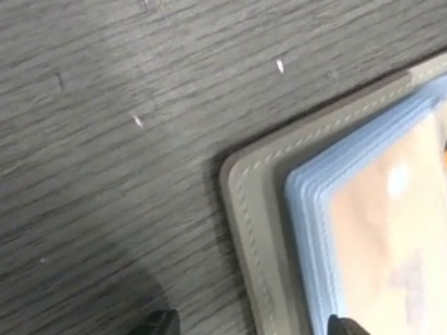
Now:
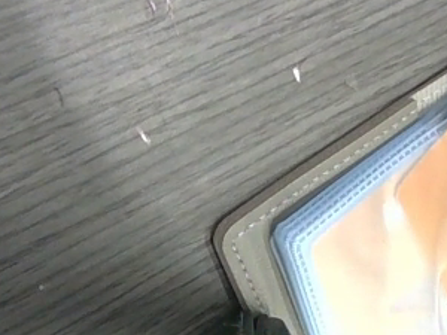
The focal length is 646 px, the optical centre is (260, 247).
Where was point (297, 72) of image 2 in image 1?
[280, 63]
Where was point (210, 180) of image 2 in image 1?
[200, 164]
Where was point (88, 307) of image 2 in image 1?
[86, 281]
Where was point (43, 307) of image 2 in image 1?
[45, 279]
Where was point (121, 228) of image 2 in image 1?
[117, 206]
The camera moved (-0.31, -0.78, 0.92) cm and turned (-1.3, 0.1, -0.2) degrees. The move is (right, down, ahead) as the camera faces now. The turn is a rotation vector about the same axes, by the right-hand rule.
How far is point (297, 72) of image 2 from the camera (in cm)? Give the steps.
In image 1: (280, 63)
Lens distortion: small
Corrected for the turn = (280, 63) rotated by (1.3, -0.1, 0.2) degrees = (280, 47)
Shift in y = 47 − 72 = -25 px
Pixels from centre = 47 − 247 = -200 px
Depth = (focal length × move down − pixels from centre × move ahead) ÷ shift = (646 × (-0.78) − (-200) × 0.92) ÷ (-25) = (-503.88 − (-184)) ÷ (-25) = -319.88 ÷ (-25) = 12.8 cm
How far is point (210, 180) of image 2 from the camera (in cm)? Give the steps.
In image 1: (200, 164)
Lens distortion: small
Corrected for the turn = (200, 164) rotated by (1.3, -0.1, 0.2) degrees = (199, 149)
Shift in y = 149 − 180 = -31 px
Pixels from centre = 149 − 247 = -98 px
Depth = (focal length × move down − pixels from centre × move ahead) ÷ shift = (646 × (-0.78) − (-98) × 0.92) ÷ (-31) = (-503.88 − (-90.16)) ÷ (-31) = -413.72 ÷ (-31) = 13.3 cm
